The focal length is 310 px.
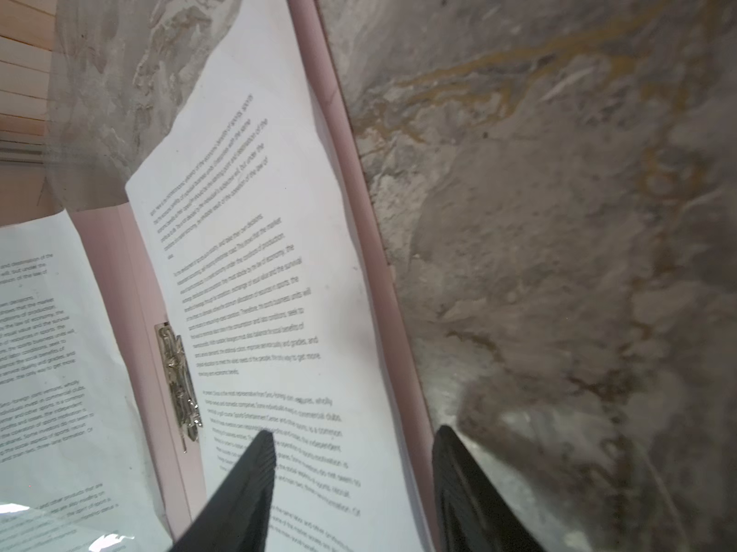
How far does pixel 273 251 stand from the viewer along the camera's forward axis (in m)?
0.14

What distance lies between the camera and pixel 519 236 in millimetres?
83

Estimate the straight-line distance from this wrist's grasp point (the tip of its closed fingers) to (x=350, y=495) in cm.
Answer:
5.4

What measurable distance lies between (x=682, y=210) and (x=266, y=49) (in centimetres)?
14.1

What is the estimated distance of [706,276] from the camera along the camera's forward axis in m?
0.07

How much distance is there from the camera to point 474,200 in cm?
8.9

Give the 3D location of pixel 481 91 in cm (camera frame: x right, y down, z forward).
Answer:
(2.9, -4.6, 8.3)

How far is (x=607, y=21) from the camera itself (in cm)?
6.7

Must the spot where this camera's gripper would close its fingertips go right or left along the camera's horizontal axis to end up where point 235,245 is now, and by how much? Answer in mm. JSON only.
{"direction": "left", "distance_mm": 62}

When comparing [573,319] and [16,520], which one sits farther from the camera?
[16,520]

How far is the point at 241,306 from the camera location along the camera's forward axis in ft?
0.53

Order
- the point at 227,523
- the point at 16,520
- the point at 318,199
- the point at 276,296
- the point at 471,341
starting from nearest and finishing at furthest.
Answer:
the point at 227,523
the point at 471,341
the point at 318,199
the point at 276,296
the point at 16,520

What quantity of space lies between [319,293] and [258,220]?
1.82 inches

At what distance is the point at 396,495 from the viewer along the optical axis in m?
0.12

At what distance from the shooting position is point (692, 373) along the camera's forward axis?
0.07 meters

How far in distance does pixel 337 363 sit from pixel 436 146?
0.08 metres

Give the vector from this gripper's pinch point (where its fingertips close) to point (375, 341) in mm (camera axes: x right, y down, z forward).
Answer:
(10, -26, 21)

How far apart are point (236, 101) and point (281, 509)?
7.74 inches

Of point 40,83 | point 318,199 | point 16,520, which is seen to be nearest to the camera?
point 318,199

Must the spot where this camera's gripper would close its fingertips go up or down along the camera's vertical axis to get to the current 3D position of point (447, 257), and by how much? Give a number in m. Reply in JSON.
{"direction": "up", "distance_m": 0.054}

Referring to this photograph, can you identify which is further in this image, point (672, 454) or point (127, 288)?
point (127, 288)

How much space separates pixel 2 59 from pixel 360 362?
67.2 cm

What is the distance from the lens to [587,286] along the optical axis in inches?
3.02

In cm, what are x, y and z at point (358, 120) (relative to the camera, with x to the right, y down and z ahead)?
(-0.4, -5.1, 10.7)

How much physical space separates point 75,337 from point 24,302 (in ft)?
0.15

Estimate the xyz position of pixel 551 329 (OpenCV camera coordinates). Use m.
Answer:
(0.046, 0.013, 0.083)

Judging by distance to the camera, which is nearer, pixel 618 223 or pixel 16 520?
pixel 618 223
